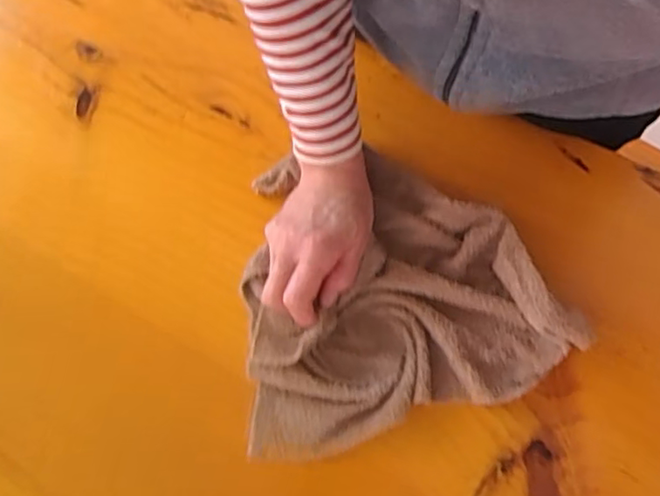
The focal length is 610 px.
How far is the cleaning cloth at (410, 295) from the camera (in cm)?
49.7
